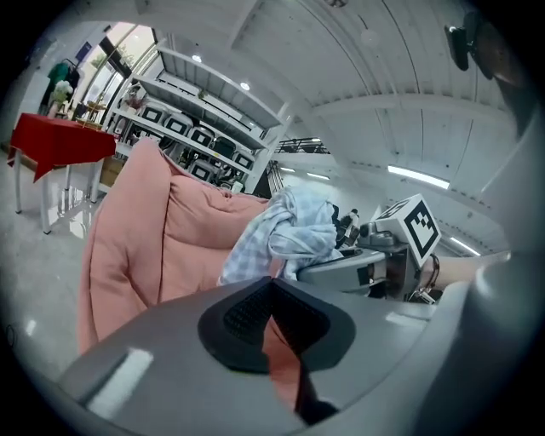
Could you estimate how far the cloth at pixel x=289, y=230 is from the camera, in inches? Return JSON.
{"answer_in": 5.6}
From this vantage point, how far off is the surface at x=213, y=304, in inches? Return JSON.
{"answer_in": 2.4}
Estimate how far from the lens the surface at x=186, y=217 is. Give it in inches. Return JSON.
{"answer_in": 12.5}
quick q: the surface at x=232, y=116 farther from cam than the surface at x=312, y=250? Return JSON.
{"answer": true}
What's the additional depth of the surface at x=388, y=201 compared with the surface at x=157, y=219, in inches? Return JSON.
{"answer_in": 136.5}
